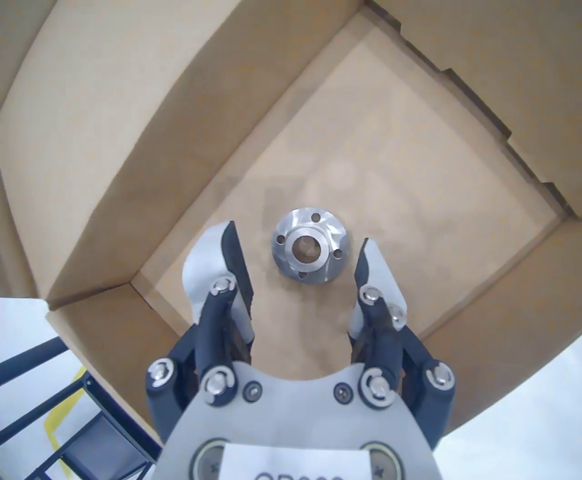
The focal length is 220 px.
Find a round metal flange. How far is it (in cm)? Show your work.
Location: (311, 250)
Edge pixels: (275, 228), (345, 263)
Span in the image = √((345 − 275)² + (263 − 228)²) = 78 px
Actual span ≈ 5.4 cm
Depth = focal length × actual span ÷ span in the image = 220 × 5.4 ÷ 78 = 15.2 cm
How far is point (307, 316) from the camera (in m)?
0.165
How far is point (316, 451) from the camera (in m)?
0.049
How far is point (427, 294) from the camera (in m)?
0.149
